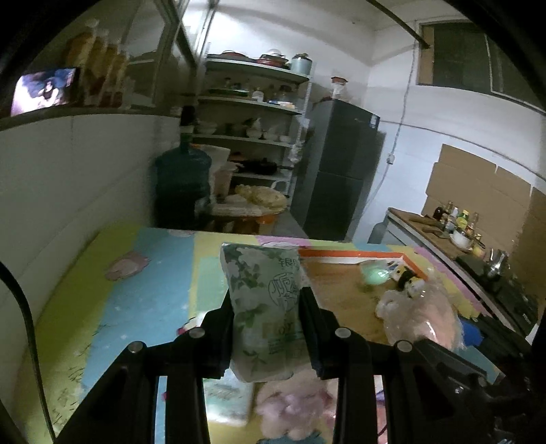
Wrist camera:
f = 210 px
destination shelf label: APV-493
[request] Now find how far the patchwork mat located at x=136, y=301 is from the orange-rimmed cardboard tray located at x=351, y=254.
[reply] Roughly 39.8 centimeters
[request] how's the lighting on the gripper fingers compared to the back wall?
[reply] the gripper fingers look dark while the back wall is brightly lit.
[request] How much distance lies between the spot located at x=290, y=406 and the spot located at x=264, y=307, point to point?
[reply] Roughly 11.9 centimeters
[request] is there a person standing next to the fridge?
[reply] no, there's nobody standing there.
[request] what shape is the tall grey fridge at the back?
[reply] a tall rectangular box
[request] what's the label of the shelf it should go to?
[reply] APV-493
